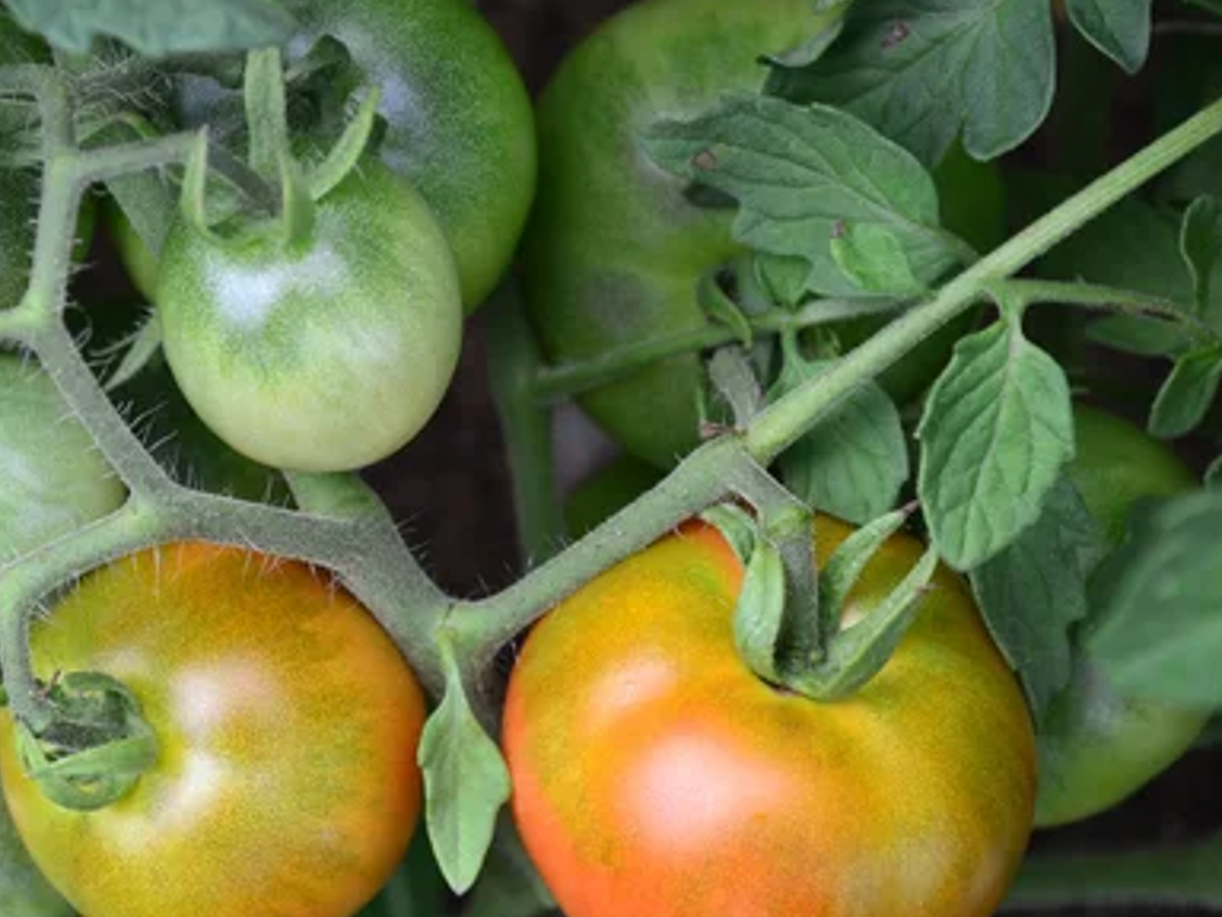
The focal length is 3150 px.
Say the depth of the ripe red tomato seen at [762, 788].
A) 86 centimetres
B) 42 centimetres
C) 21 centimetres
D) 177 centimetres
B
Figure out the length of the tomato leaf seen at [816, 192].
A) 2 centimetres
B) 5 centimetres
B
Report the point-to-point distance between the tomato leaf seen at [816, 192] and the green tomato seen at [634, 205].
A) 5 centimetres
B) 3 centimetres
C) 10 centimetres
D) 2 centimetres
A
